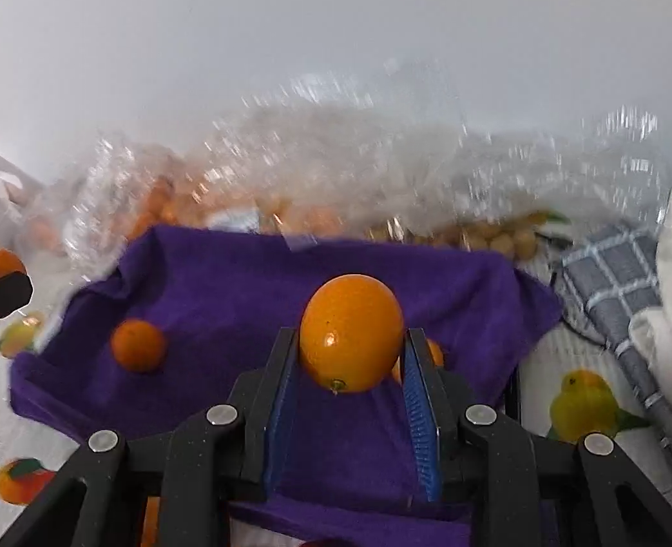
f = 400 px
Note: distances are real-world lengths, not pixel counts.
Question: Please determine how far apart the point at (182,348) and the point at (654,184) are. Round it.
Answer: 36 centimetres.

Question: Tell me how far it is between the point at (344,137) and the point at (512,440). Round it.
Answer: 31 centimetres.

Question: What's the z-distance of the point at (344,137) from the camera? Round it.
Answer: 34 centimetres.

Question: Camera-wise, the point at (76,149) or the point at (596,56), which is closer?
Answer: The point at (596,56).

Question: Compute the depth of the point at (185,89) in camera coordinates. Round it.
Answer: 37 centimetres.

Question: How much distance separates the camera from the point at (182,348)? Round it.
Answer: 28 centimetres.

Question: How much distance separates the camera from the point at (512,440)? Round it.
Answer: 7 centimetres.

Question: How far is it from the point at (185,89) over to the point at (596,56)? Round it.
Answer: 42 centimetres.

